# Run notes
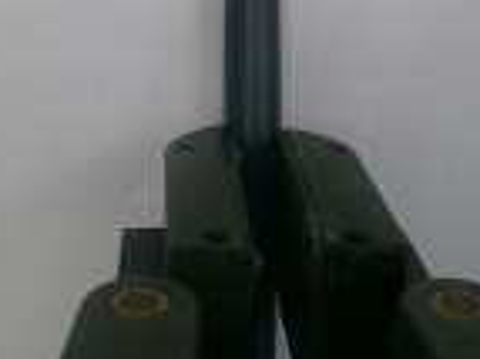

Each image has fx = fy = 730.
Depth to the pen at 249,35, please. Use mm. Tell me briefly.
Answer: Estimated at 104 mm.
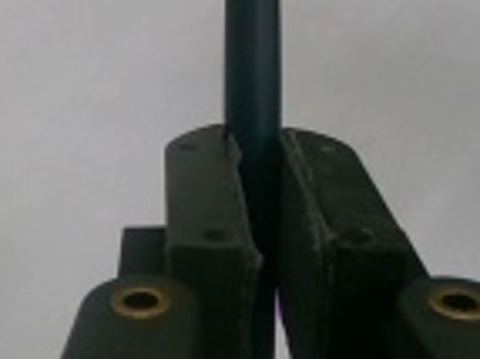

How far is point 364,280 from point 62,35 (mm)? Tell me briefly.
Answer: approx 247 mm
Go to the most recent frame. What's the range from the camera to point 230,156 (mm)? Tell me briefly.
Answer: It's 98 mm away.
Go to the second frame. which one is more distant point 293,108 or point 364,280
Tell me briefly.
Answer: That would be point 293,108.
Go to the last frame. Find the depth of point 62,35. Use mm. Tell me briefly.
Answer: The camera is 300 mm from point 62,35.
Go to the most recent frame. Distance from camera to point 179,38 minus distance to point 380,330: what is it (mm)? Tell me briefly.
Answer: Close to 237 mm.
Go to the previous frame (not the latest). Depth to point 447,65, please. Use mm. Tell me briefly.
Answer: Looks like 110 mm.
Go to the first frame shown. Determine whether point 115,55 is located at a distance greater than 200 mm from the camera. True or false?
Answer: false
